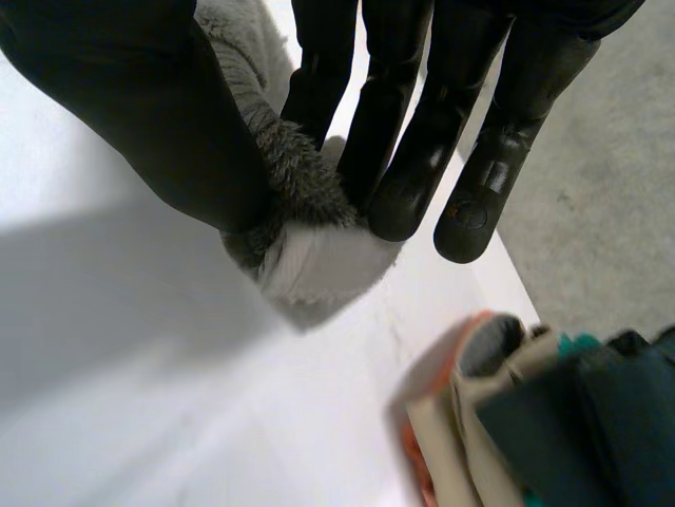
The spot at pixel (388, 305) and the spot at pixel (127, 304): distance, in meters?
0.220
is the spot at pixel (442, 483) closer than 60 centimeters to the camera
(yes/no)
yes
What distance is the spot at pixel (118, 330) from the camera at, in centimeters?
19.6
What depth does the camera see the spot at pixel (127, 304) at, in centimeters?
20.3
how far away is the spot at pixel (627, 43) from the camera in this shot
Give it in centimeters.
51.3
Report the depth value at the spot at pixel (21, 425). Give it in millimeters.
159
